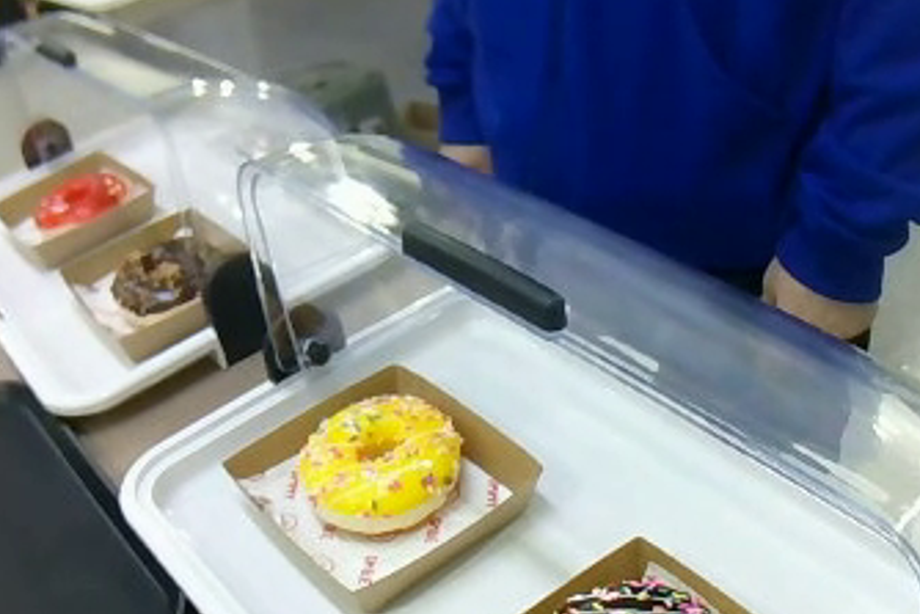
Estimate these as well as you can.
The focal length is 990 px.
Looking at the yellow donut, how wide is it, in meters? Number only.

0.088

Estimate depth: the yellow donut. Answer in meters. Number only.

0.543

